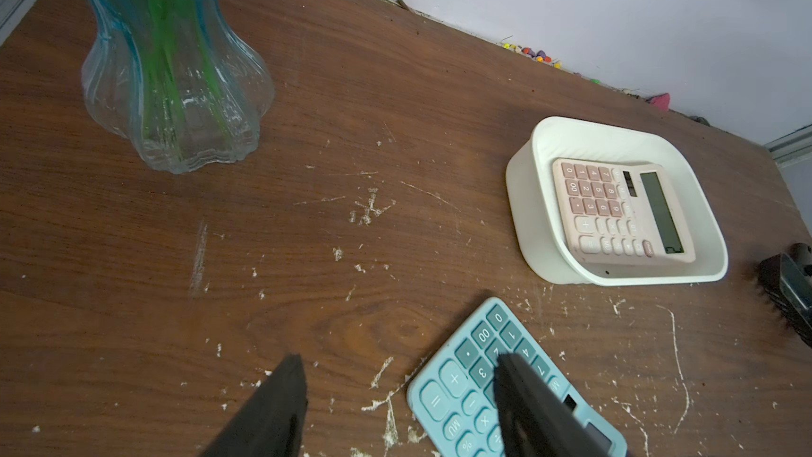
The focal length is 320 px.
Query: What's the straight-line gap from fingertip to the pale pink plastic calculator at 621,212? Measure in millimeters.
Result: 378 mm
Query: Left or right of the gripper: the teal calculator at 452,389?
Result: Right
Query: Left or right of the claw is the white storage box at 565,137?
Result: Right
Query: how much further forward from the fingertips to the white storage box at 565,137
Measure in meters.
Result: 0.283 m
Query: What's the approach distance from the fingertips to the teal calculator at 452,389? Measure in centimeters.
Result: 9.1 cm
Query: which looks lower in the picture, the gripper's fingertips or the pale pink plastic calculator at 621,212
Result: The gripper's fingertips
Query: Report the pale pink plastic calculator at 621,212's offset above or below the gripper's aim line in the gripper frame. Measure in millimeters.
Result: 100 mm down
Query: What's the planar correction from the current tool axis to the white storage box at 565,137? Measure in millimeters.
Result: 190 mm right, 25 mm down
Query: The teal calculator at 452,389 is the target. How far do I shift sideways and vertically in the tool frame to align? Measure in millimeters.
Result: 42 mm right, 150 mm down
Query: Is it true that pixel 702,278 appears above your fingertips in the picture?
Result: Yes
